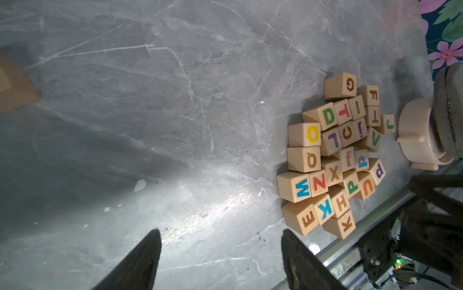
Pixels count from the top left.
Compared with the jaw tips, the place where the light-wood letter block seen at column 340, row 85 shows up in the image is higher.
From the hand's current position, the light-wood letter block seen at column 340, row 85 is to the right.
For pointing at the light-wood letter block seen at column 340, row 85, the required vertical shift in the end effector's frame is up.
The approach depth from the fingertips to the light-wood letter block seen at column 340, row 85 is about 184 millimeters.
